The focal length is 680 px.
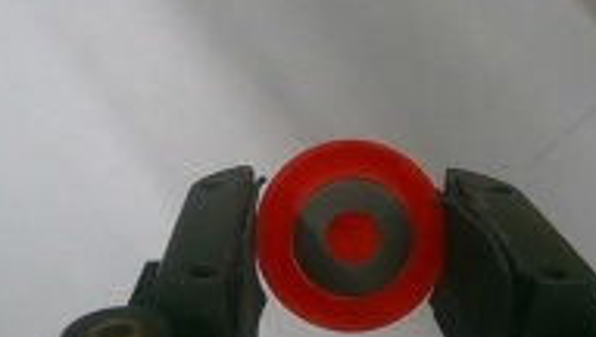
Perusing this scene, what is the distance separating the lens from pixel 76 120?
23.6 centimetres

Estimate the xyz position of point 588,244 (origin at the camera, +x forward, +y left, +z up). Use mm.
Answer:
(219, -94, -25)

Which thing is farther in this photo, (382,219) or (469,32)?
(469,32)

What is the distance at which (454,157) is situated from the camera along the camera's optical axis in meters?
0.229

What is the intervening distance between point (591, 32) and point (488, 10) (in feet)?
0.118

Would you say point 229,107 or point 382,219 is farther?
point 229,107

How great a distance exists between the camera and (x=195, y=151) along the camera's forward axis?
0.232m

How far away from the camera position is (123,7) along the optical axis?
24.6 centimetres

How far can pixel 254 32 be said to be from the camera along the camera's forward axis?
242 millimetres

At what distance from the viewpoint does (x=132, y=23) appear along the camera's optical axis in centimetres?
24.5

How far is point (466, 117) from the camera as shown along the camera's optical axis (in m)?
0.232

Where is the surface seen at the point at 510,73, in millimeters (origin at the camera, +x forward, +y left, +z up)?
(235, -73, 32)

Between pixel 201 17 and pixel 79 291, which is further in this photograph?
pixel 201 17

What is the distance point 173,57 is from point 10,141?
6.3 cm

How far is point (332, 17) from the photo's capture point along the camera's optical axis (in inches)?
9.55

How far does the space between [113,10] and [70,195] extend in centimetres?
6.8

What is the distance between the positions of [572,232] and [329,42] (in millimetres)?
104

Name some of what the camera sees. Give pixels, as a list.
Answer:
- red ring [351,238]
